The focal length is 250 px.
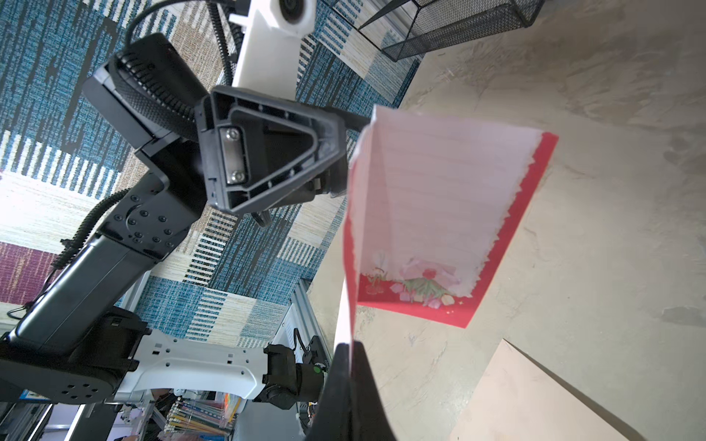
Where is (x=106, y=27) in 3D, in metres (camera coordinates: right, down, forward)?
(-0.453, -0.332, 0.463)

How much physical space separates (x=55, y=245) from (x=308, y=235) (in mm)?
556

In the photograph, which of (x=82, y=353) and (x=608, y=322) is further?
(x=82, y=353)

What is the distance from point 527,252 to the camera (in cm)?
30.1

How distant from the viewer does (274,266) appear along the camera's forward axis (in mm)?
749

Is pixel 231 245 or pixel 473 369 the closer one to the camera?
pixel 473 369

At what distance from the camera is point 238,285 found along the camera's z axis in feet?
2.377

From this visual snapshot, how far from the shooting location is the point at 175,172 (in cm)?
21.9

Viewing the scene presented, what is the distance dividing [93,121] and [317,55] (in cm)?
49.0

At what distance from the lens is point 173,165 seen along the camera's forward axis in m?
0.217

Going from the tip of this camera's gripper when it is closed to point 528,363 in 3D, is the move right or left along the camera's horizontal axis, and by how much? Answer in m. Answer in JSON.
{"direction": "right", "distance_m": 0.191}

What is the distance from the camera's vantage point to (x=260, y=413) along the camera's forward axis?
695 millimetres

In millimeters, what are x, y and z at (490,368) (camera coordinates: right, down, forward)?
(165, 166, 291)

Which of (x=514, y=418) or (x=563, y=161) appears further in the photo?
(x=563, y=161)

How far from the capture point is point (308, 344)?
2.046ft

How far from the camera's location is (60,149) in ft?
1.608

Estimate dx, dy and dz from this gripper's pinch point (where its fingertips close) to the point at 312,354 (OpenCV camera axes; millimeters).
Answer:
(-83, 244, 475)

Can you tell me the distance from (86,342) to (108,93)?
29.4 cm

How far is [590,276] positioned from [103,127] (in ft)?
2.678

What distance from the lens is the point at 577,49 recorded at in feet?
1.096

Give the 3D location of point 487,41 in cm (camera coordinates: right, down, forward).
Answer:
(26.7, -31.8, 47.8)

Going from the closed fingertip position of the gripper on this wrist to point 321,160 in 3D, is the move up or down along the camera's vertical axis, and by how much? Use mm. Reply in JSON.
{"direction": "up", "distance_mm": 75}

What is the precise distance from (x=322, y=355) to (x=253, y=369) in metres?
0.168

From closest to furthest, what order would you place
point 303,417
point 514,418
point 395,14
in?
point 514,418
point 303,417
point 395,14

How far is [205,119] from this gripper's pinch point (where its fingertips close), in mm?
138

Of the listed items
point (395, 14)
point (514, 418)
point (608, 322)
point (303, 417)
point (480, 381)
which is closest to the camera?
point (608, 322)

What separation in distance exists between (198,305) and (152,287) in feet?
0.396
